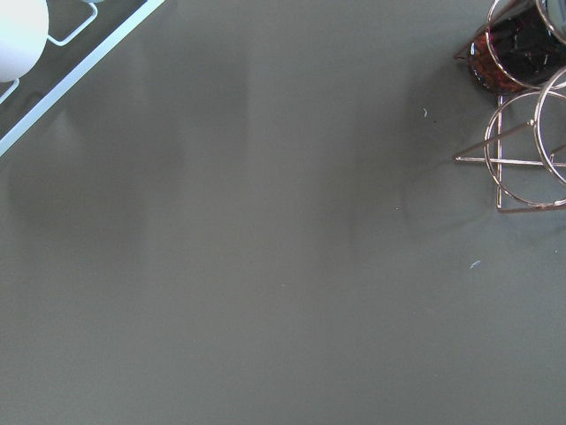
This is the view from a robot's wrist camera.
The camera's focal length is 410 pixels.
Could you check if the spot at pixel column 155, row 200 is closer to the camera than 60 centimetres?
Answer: Yes
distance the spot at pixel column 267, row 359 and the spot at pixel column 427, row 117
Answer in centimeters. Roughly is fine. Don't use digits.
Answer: Twenty-five centimetres
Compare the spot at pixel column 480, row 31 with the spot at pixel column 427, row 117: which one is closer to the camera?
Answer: The spot at pixel column 480, row 31
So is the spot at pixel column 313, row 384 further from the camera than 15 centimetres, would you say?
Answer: Yes
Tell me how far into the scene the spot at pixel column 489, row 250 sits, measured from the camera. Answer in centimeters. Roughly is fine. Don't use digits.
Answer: Thirty-six centimetres
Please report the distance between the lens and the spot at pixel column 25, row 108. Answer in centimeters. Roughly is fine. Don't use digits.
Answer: Thirty-five centimetres
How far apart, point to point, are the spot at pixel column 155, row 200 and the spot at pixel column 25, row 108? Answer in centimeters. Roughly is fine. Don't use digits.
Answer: Fourteen centimetres
